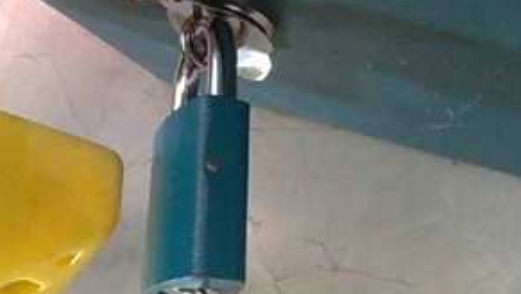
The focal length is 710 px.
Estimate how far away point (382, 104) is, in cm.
11.4
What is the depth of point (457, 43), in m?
0.076
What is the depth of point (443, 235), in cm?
12.1
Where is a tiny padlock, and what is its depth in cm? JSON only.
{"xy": [197, 205], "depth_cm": 8.7}
